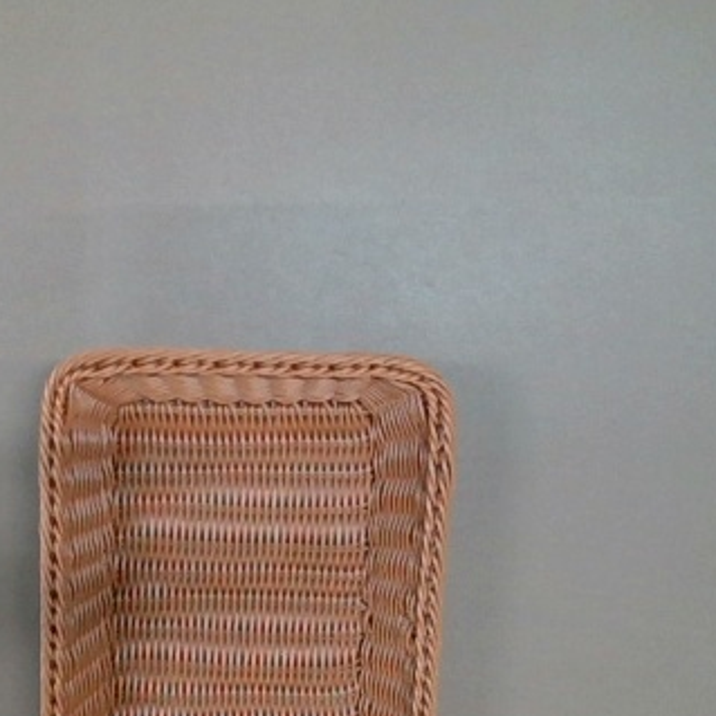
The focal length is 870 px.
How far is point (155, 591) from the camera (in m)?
0.583
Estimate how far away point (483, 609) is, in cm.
58.5
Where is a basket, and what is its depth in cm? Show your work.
Pixel: (72, 595)
Edges: (44, 616), (441, 623)
Size in pixels = √((441 - 44)² + (623 - 616)²) = 397 px
True size ≈ 24.3 cm
Depth = focal length · true size / size in pixels = 870 · 24.3 / 397 = 53.3 cm
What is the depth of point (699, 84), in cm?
53.6
